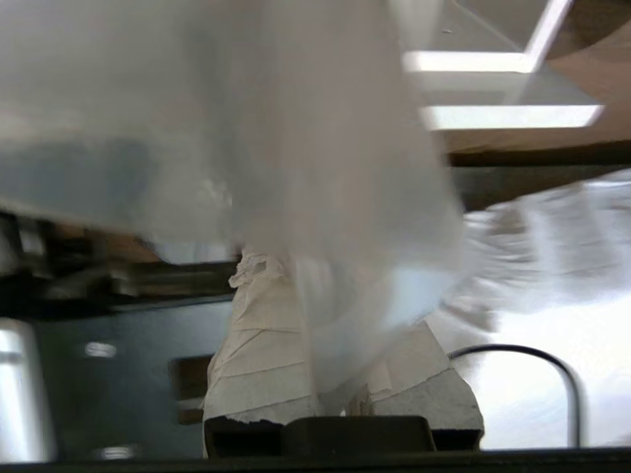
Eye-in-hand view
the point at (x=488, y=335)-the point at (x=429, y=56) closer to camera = the point at (x=429, y=56)
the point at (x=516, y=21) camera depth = 36.0 centimetres
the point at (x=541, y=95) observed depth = 32.6 centimetres
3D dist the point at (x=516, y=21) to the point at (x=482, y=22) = 4.1 centimetres
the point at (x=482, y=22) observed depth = 39.4 centimetres
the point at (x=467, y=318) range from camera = 60.2 centimetres
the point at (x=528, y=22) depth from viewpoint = 34.7 centimetres
